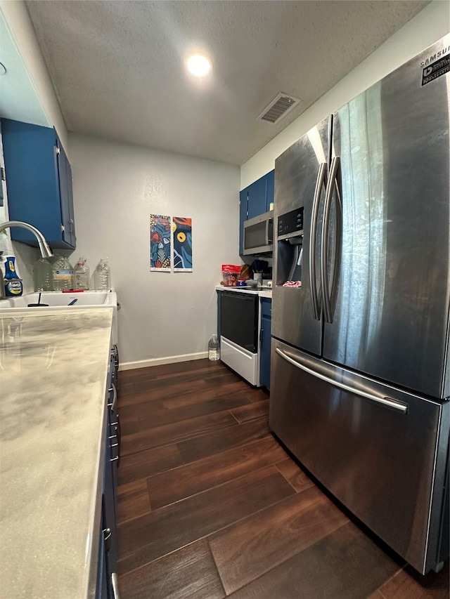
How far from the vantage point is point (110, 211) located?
254 centimetres

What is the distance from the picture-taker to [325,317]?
1119 millimetres

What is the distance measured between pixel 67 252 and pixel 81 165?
888mm

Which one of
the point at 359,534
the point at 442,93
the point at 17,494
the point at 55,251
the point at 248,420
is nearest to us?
the point at 17,494

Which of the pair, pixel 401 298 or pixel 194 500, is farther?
pixel 194 500

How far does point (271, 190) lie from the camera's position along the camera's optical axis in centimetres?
250

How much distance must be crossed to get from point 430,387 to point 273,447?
40.9 inches

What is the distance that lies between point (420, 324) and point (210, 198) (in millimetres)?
2682

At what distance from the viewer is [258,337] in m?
2.20

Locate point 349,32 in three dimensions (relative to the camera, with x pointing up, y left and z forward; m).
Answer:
(1.59, -0.74, 1.43)

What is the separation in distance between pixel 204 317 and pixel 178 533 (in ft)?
7.24

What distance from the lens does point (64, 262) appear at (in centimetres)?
235

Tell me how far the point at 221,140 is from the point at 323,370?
2.49 meters

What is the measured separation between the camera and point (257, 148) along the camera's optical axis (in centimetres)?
272

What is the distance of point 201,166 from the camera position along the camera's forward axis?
114 inches

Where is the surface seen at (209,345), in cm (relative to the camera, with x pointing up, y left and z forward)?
(-59, 19, 309)

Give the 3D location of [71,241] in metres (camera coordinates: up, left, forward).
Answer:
(0.52, 1.38, 2.16)

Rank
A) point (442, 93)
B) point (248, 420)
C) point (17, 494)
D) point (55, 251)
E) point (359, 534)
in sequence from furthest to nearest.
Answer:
point (55, 251) > point (248, 420) > point (359, 534) > point (442, 93) > point (17, 494)

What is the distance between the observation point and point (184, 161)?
280 cm

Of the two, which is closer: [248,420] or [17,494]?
[17,494]

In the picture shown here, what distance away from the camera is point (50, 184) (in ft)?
5.77

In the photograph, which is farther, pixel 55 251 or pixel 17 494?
pixel 55 251

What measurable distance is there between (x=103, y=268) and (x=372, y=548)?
9.11 feet
